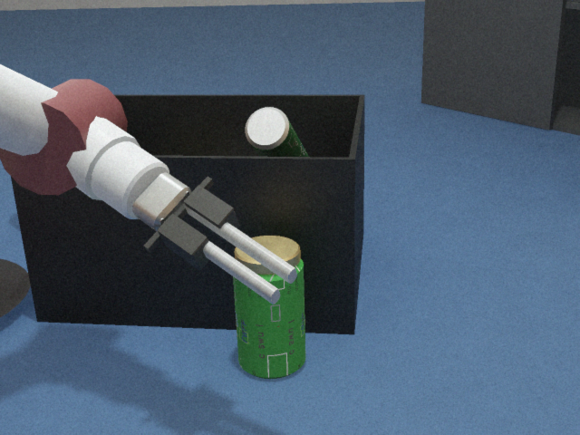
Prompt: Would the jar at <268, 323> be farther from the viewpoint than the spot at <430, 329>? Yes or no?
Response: no

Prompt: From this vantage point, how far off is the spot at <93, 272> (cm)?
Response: It's roughly 91.3 centimeters from the lens.

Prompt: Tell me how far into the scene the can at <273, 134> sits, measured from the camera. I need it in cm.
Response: Somewhere near 87.1 centimeters.

